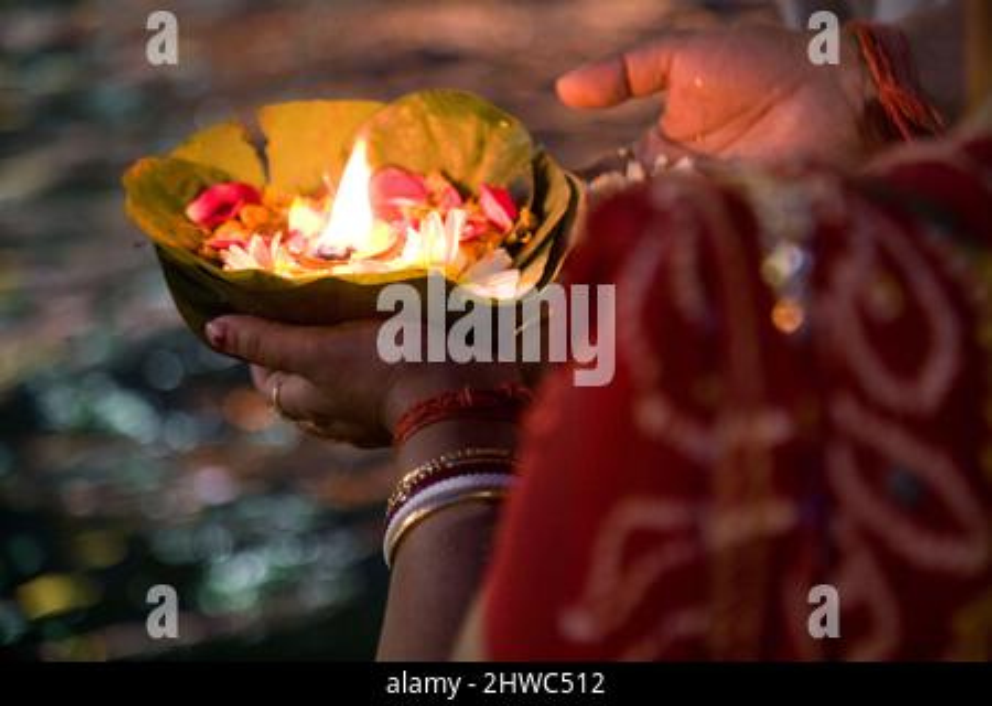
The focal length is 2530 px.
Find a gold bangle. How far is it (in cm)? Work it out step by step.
Location: (444, 464)
Endpoints: (386, 504), (505, 448)
Span in pixels = √((505 − 386)² + (504 − 448)²) = 132 px
Real span ≈ 5.7 cm
Depth = focal length × real span ÷ span in pixels = 2530 × 5.7 ÷ 132 = 109.2 cm
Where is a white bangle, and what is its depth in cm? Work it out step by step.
Location: (441, 501)
Endpoints: (382, 539), (508, 473)
Span in pixels = √((508 − 382)² + (539 − 473)²) = 142 px
Real span ≈ 6.1 cm
Depth = focal length × real span ÷ span in pixels = 2530 × 6.1 ÷ 142 = 108.7 cm
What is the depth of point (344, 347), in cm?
126.0
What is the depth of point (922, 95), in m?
1.389
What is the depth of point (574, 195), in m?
1.405
